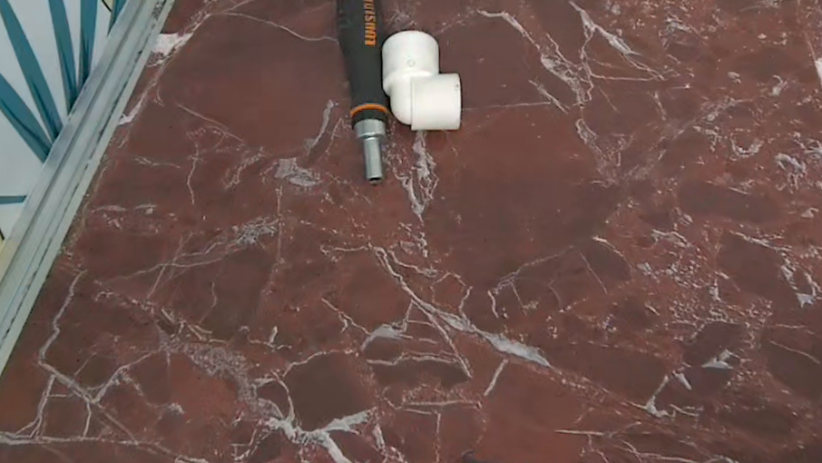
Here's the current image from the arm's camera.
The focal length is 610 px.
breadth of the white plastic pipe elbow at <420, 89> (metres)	0.05
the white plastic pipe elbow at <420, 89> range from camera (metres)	0.39
